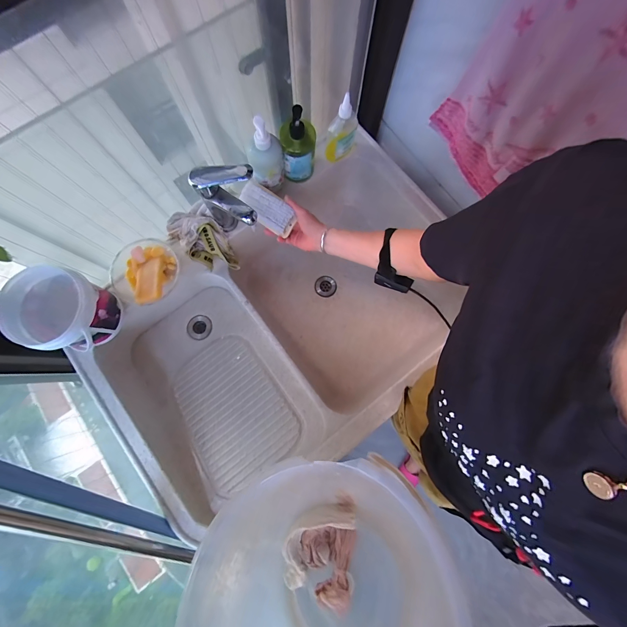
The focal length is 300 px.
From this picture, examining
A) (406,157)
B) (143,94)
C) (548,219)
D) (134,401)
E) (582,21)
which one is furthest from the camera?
(406,157)

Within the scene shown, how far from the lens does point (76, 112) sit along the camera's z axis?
21.34 inches

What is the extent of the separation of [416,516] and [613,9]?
0.594 m

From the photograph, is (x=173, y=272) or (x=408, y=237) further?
(x=173, y=272)

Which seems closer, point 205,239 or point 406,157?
point 205,239

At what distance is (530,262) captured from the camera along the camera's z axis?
21.4cm

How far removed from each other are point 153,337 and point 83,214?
13.29 inches

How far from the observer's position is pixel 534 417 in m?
0.208

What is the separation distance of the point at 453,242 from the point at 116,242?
875mm

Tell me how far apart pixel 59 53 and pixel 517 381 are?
760mm

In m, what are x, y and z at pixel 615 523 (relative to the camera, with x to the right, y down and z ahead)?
(0.182, 0.127, 0.179)

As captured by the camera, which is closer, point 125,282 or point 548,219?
point 548,219

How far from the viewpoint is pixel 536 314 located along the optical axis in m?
0.210

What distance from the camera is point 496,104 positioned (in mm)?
477

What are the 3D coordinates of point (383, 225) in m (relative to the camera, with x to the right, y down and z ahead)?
(0.194, -0.243, 0.820)

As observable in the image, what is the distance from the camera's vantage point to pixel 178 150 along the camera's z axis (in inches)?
28.50

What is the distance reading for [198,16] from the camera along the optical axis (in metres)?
0.528

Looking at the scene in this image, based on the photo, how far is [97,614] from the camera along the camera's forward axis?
574 mm

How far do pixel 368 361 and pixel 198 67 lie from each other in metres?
0.768

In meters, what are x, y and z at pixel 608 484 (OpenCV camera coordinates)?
(0.177, 0.103, 0.177)

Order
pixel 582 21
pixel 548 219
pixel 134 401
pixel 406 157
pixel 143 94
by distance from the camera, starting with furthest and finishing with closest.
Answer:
pixel 406 157 > pixel 134 401 > pixel 143 94 > pixel 582 21 > pixel 548 219

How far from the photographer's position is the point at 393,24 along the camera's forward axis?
1.811 feet

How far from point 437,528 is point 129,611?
2.280ft
